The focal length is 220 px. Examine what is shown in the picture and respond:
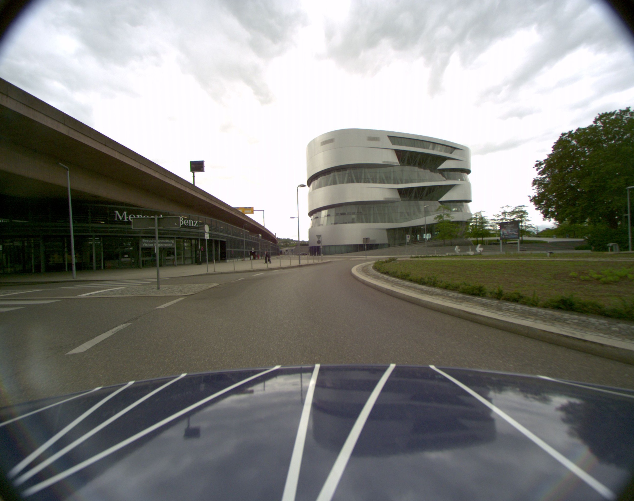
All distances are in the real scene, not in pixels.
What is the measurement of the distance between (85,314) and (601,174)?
194ft

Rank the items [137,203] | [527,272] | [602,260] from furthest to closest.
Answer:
[137,203], [602,260], [527,272]

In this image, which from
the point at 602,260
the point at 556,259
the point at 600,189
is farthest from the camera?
the point at 600,189

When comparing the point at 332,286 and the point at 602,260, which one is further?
the point at 602,260

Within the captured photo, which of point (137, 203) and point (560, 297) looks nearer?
point (560, 297)

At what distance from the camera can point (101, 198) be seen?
2308 cm

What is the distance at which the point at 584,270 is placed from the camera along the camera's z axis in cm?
823

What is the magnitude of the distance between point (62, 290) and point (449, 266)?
20843mm

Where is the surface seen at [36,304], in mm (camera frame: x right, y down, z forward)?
(-10448, 1897, 8259)

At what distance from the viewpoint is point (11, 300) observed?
8973 mm

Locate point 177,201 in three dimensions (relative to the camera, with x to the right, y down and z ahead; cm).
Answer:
(-2237, -812, 3529)

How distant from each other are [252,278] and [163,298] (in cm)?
615

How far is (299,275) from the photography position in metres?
14.8

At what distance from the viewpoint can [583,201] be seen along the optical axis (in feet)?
123

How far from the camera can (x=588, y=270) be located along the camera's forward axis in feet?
26.7

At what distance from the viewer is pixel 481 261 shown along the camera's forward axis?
46.3 feet

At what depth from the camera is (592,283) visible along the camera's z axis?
644 cm

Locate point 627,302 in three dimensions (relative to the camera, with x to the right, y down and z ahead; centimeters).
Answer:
(665, 107, 479)

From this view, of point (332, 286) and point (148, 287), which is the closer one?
point (332, 286)

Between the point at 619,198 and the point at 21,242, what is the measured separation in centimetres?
8206

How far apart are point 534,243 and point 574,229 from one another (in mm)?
36853

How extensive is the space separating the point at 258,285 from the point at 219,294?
7.94ft

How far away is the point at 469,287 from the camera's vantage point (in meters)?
7.23
